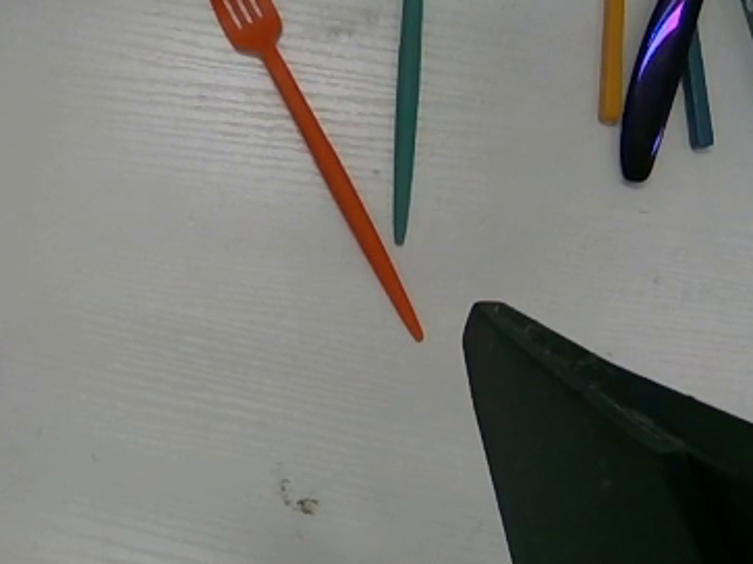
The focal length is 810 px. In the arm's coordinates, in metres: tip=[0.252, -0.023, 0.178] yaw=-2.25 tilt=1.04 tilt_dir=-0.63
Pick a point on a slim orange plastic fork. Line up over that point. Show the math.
Slim orange plastic fork: at (245, 9)
Spot straight below the gripper: (275, 336)
Gap right in the image ≈ -0.012 m
Gap up in the image ≈ 0.130 m
Image right, in the arm's axes = (cos(yaw), sin(yaw)) = (cos(-2.25), sin(-2.25)) = (-0.628, -0.778)
Image up, in the arm's axes = (-sin(yaw), cos(yaw)) = (0.778, -0.628)
Move = gap right × image right + gap up × image up = -0.012 × (-0.628, -0.778) + 0.130 × (0.778, -0.628) = (0.109, -0.072) m
New position = tip + move = (0.252, -0.023) + (0.109, -0.072) = (0.361, -0.095) m
Distance to move = √(0.109² + (-0.072)²) = 0.131 m
Lined up already (within 0.02 m)? 0.131 ≥ 0.02, so no
